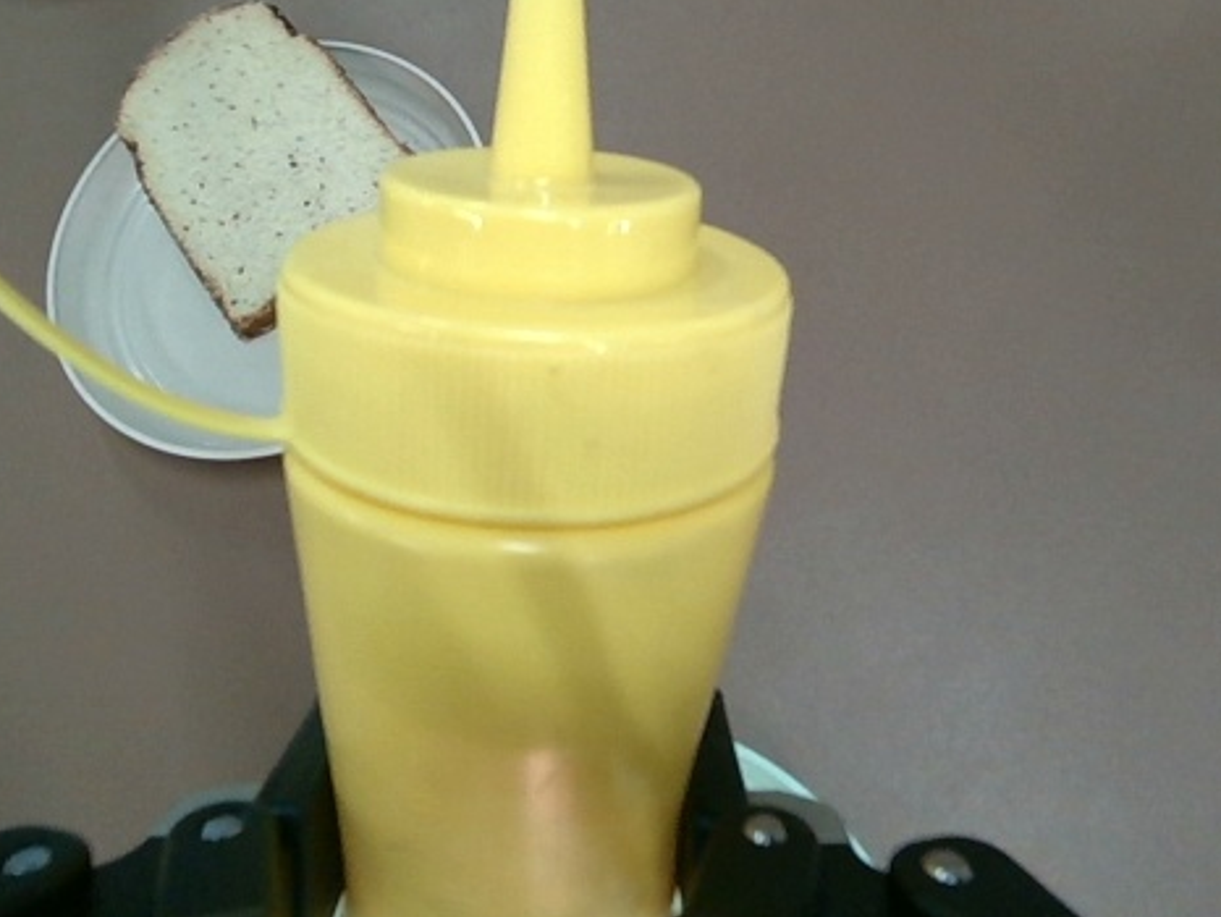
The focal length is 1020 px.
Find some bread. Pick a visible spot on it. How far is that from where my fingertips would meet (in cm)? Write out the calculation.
Where the fingertips would meet: at (526, 746), depth ≈ 16.4 cm
Bread: at (258, 148), depth ≈ 44.0 cm
Ahead = object depth - fingertip depth = 44.0 - 16.4 = 27.6 cm
Right of the fingertips ≈ -13.5 cm
Down from the fingertips ≈ -16.0 cm
Distance = √(ahead² + right² + down²) = √(27.6² + (-13.5)² + (-16.0)²) = 34.6 cm
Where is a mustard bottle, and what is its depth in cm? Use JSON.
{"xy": [538, 360], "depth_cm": 9.2}
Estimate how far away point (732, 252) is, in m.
0.114
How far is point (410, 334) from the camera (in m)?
0.093
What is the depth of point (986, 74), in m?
0.433
